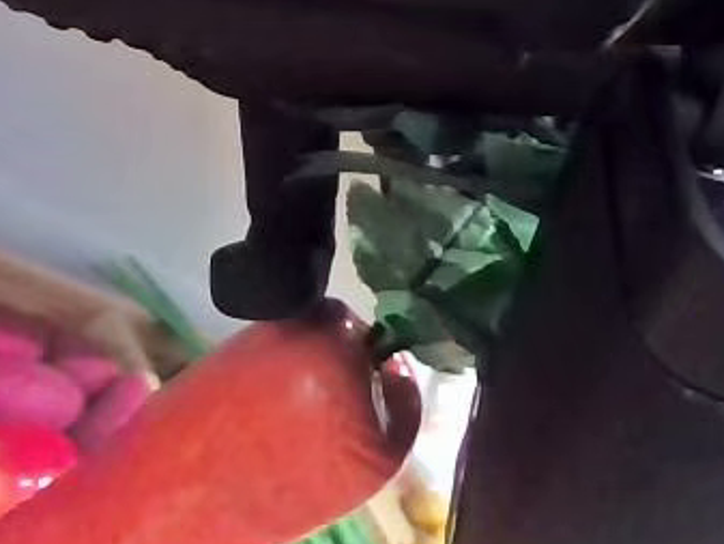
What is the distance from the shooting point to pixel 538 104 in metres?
0.061

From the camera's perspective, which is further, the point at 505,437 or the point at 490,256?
the point at 490,256

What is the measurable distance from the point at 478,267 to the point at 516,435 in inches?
1.35

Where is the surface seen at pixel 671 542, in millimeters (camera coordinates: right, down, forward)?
(32, 28, 63)

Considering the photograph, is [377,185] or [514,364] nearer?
[514,364]

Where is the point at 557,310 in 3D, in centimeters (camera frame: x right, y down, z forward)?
(1.9, 0.4, 6.1)

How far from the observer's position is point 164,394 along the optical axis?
15.0cm

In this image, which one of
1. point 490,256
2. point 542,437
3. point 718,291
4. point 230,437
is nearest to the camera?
point 718,291

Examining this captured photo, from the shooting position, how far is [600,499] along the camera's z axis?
0.210 feet

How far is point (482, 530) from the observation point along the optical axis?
3.10 inches

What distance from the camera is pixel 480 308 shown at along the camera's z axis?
3.88 inches

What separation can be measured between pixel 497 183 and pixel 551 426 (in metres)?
0.039

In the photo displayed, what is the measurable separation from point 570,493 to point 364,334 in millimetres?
68

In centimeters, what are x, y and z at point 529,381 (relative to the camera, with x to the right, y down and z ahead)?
(1.8, 1.2, 6.7)

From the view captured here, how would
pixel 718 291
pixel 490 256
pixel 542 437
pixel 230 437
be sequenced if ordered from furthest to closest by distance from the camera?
pixel 230 437 > pixel 490 256 > pixel 542 437 > pixel 718 291

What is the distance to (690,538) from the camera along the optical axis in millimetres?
62

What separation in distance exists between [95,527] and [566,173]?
0.137 meters

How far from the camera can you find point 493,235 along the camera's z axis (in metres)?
0.096

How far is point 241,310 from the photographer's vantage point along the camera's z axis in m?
0.124

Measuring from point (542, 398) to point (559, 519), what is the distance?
0.014 meters

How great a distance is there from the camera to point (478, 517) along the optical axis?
0.079 metres

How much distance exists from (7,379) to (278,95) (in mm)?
432

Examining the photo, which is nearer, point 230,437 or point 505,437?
point 505,437
